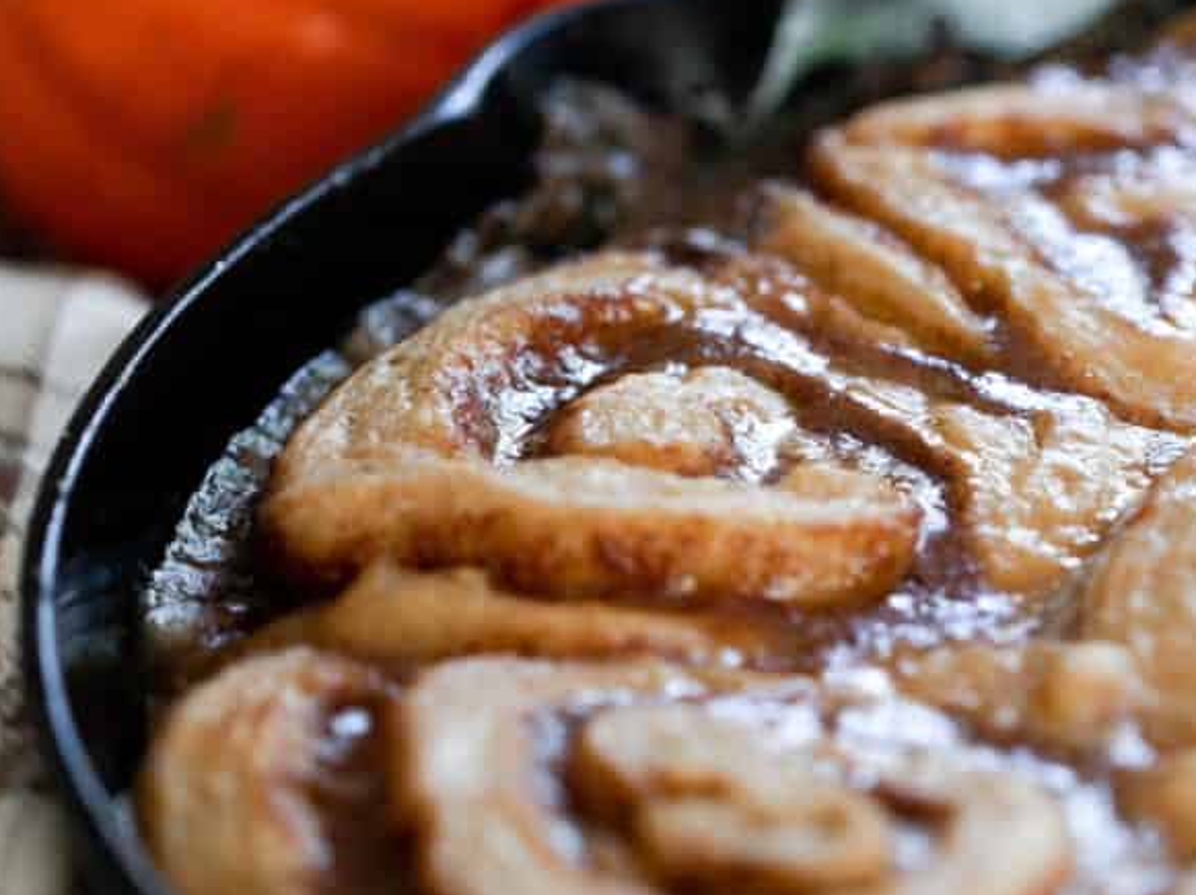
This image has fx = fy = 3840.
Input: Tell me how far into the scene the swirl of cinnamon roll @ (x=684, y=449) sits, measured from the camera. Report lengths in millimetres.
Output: 393 millimetres.
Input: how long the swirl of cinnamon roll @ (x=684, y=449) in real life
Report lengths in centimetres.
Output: 8.9 centimetres.
